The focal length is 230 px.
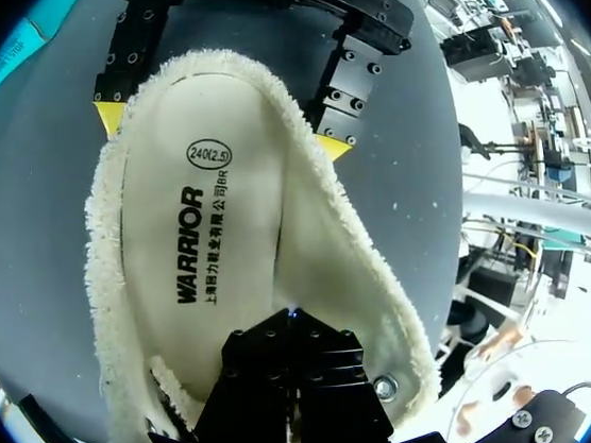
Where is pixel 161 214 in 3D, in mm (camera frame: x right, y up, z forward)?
(-52, 3, 75)

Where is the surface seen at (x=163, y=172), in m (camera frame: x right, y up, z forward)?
(-0.050, 0.019, 0.073)

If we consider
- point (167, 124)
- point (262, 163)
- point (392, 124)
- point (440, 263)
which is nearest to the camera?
point (167, 124)

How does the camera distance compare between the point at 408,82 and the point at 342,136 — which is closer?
the point at 342,136

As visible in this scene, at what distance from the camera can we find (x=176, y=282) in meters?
0.08

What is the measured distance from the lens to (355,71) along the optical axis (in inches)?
3.27

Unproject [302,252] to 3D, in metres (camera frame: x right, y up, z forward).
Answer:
(0.003, -0.013, 0.096)

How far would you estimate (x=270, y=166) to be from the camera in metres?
0.09

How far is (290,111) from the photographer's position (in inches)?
3.26

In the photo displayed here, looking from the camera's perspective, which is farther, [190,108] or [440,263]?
[440,263]

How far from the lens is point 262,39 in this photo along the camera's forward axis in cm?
10.2

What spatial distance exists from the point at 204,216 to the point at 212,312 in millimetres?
43

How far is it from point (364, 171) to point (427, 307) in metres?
0.16

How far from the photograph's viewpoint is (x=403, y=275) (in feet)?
0.54

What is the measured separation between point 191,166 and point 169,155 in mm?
10

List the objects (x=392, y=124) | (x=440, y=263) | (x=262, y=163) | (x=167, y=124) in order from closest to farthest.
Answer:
(x=167, y=124) < (x=262, y=163) < (x=392, y=124) < (x=440, y=263)

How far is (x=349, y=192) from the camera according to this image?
0.443ft

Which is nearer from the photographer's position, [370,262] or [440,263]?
[370,262]

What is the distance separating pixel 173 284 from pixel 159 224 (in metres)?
0.03

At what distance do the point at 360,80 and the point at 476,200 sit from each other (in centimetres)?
93.7

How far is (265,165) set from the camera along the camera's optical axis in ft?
0.30

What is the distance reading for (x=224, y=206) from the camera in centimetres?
8.8
